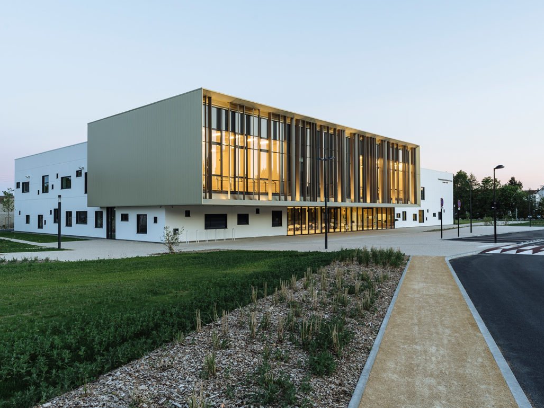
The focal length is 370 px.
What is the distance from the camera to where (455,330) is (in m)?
7.00

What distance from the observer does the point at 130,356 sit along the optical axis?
17.6ft

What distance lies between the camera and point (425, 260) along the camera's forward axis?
1720 centimetres

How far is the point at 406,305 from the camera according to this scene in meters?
8.85

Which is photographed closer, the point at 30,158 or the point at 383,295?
the point at 383,295

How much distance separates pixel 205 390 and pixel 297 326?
2.80 meters

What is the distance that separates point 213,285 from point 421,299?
5.63m

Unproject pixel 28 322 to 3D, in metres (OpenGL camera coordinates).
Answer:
(-4.75, -2.31, -7.17)

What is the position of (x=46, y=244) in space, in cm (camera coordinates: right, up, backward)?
(-1663, -299, -2716)

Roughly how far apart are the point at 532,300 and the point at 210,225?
24.8 meters

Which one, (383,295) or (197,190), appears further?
(197,190)

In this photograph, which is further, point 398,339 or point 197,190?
point 197,190

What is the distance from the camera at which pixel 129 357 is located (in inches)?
211

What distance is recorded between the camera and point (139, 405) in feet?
13.3

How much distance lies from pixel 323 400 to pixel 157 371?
2.18m

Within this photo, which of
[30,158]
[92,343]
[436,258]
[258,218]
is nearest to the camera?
[92,343]

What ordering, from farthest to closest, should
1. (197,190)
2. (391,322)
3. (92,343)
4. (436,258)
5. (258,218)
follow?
(258,218), (197,190), (436,258), (391,322), (92,343)

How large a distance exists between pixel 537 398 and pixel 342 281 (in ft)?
21.5

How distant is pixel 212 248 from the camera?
2405 cm

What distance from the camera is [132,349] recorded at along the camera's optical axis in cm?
554

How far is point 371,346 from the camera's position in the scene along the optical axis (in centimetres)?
624

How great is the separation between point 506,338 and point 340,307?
313 centimetres

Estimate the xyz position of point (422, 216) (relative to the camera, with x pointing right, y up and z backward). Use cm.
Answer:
(2403, -199, -6005)
